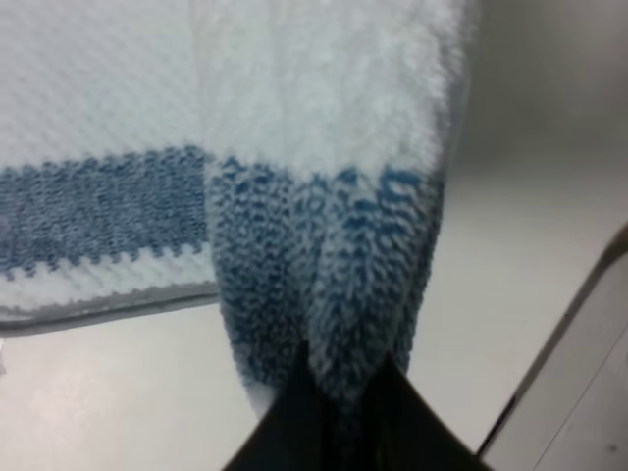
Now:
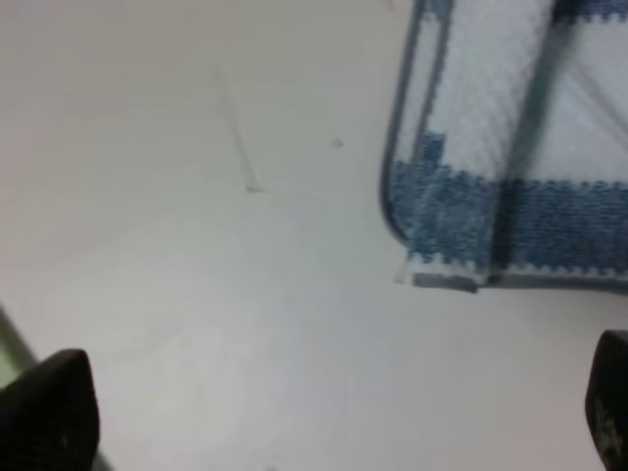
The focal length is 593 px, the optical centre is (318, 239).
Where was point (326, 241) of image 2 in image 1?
out of view
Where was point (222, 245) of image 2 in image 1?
out of view
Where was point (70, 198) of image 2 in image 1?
out of view
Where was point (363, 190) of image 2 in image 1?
out of view
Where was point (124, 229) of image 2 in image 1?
out of view
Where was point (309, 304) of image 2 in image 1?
out of view
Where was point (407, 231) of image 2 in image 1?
out of view
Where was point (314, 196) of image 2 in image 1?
out of view
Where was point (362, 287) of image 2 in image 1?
out of view
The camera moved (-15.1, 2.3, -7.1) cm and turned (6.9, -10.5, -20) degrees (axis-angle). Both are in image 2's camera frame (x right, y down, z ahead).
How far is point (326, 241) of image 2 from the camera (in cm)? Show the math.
Match in image 1: out of view, so can't triangulate
Estimated depth ≈ 34.8 cm
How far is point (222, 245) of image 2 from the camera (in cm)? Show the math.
Match in image 1: out of view, so can't triangulate
Estimated depth ≈ 35.8 cm
